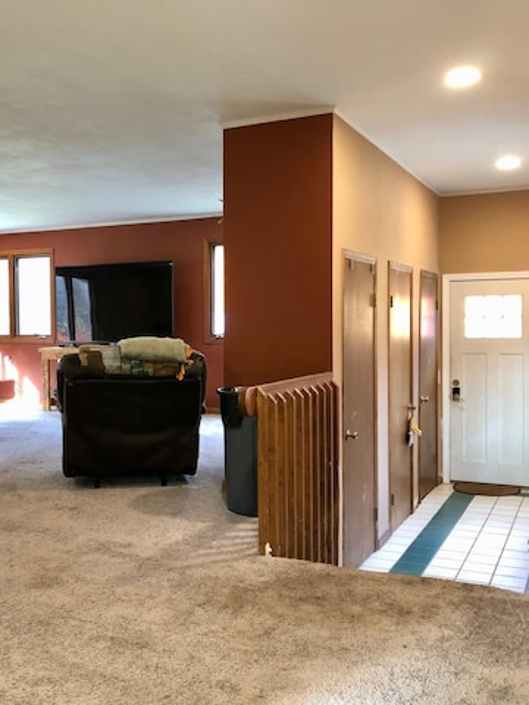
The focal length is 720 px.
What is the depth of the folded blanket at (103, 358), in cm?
502.7
